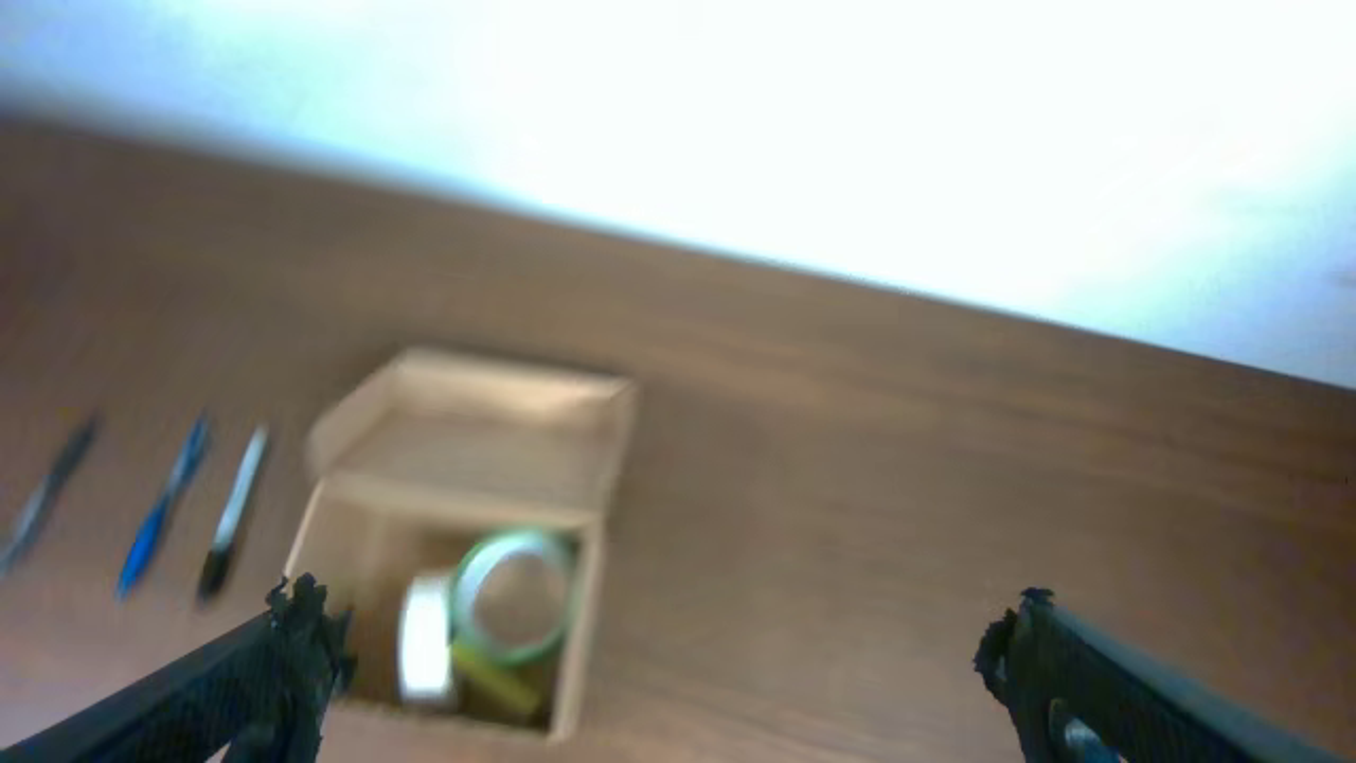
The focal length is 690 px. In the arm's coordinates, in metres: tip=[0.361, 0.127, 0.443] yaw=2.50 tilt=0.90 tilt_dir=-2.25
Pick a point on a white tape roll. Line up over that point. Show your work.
White tape roll: pixel (426, 615)
Spot straight below the gripper: (643, 707)
Gap right in the image ≈ -0.142 m
Gap up in the image ≈ 0.049 m
Image right, in the arm's axes = (cos(yaw), sin(yaw)) = (cos(2.50), sin(2.50)) = (-0.801, 0.598)
Image up, in the arm's axes = (-sin(yaw), cos(yaw)) = (-0.598, -0.801)
Move = gap right × image right + gap up × image up = -0.142 × (-0.801, 0.598) + 0.049 × (-0.598, -0.801) = (0.084, -0.124) m
New position = tip + move = (0.361, 0.127) + (0.084, -0.124) = (0.445, 0.003) m
Length of the move = √(0.084² + (-0.124)²) = 0.150 m
Lined up before moving (within 0.02 m)? 0.150 ≥ 0.02, so no
